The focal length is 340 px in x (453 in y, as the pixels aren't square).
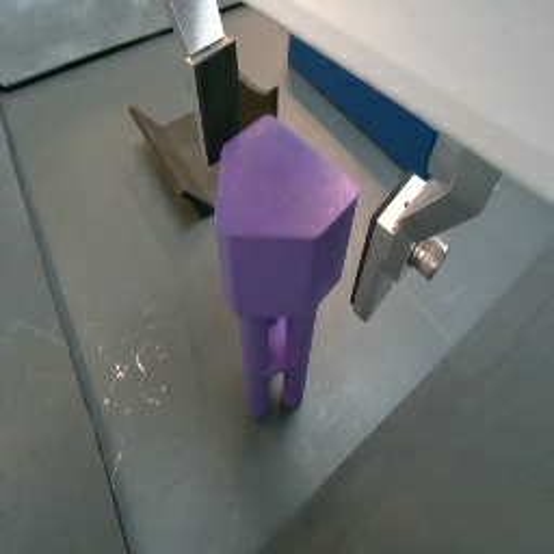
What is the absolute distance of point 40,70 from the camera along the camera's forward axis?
0.439 meters

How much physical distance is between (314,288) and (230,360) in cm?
14.0

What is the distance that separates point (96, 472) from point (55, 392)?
0.051m

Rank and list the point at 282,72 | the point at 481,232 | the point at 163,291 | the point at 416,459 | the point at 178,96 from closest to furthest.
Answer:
the point at 416,459
the point at 163,291
the point at 481,232
the point at 178,96
the point at 282,72

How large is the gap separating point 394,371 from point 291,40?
0.348 m

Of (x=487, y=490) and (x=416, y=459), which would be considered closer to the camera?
(x=487, y=490)

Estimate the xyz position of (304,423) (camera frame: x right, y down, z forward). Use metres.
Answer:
(0.024, 0.078, 0.239)

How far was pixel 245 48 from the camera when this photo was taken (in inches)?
18.88

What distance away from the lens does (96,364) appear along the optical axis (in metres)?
0.259

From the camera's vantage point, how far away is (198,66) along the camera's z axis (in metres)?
0.133

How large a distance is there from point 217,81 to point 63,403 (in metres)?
0.190

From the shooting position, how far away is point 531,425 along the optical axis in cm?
17.1

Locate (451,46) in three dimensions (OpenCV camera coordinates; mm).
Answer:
(35, -33, 64)

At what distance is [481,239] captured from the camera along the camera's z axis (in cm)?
31.9

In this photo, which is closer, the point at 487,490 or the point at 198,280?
the point at 487,490

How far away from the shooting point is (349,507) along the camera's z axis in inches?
7.40

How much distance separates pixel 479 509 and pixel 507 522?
11mm

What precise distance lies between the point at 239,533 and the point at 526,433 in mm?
165

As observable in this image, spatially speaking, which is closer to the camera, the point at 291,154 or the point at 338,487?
the point at 291,154

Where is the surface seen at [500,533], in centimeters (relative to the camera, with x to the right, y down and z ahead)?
(9.6, 8.0, 13.9)

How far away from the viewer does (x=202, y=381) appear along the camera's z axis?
253 mm

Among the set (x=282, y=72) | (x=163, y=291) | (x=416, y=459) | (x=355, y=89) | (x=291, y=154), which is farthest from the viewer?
(x=282, y=72)

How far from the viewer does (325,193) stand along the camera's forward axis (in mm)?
127
